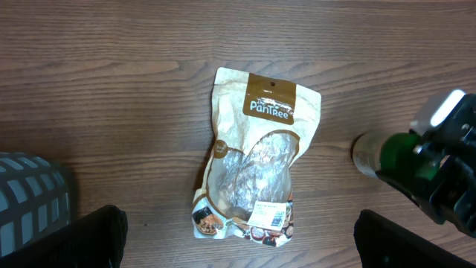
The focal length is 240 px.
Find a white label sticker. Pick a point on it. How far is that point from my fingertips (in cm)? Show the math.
Where the fingertips would meet: pixel (237, 220), depth: about 9.5 cm
White label sticker: pixel (268, 215), depth: about 31.4 cm
Ahead = object depth - fingertip depth = 31.4 - 9.5 = 21.9 cm
Right of the fingertips: about 3.9 cm
Down from the fingertips: about 7.1 cm
Straight-line distance = sqrt(ahead^2 + right^2 + down^2) = sqrt(21.9^2 + 3.9^2 + 7.1^2) = 23.4 cm
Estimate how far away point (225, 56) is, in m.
0.336
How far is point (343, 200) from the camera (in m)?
0.370
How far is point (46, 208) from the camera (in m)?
0.235
